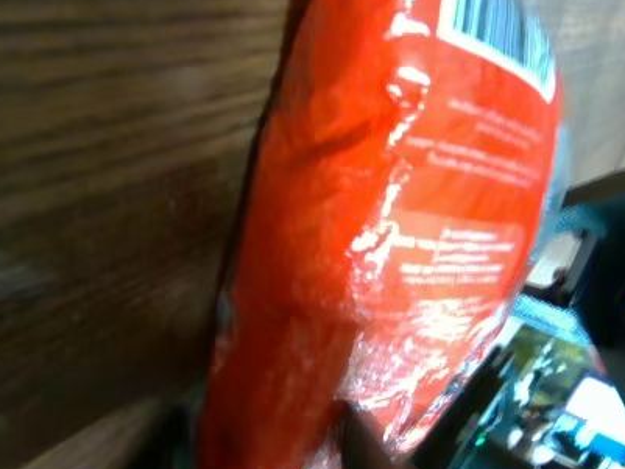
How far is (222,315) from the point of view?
9.4 cm

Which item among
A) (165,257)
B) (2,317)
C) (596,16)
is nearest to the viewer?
(2,317)

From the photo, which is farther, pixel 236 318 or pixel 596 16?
pixel 596 16

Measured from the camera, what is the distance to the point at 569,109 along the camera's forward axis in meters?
0.30

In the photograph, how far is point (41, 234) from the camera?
0.208 ft

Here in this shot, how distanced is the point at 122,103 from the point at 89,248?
0.02 metres

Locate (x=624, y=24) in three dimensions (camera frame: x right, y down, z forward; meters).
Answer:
(0.180, -0.122, 0.314)

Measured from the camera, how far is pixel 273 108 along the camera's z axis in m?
0.09

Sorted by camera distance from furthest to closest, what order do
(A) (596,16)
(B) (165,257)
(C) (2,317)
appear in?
(A) (596,16)
(B) (165,257)
(C) (2,317)

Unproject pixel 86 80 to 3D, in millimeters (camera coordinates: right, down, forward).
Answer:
(-28, -19, 60)

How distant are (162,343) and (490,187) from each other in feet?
0.21

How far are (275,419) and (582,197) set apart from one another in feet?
0.45

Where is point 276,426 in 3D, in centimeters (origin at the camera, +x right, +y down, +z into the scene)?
(-0.6, 3.2, 8.3)

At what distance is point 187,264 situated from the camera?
3.55 inches

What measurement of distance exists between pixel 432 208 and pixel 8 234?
62mm

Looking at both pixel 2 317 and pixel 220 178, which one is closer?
pixel 2 317

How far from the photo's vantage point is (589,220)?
0.567 ft

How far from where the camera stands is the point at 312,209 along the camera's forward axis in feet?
0.25

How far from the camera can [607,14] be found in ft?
0.89

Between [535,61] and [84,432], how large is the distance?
0.10 metres

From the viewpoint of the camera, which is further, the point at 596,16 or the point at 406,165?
the point at 596,16

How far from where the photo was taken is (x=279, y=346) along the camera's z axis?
81mm

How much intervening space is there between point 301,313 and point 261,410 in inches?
0.72
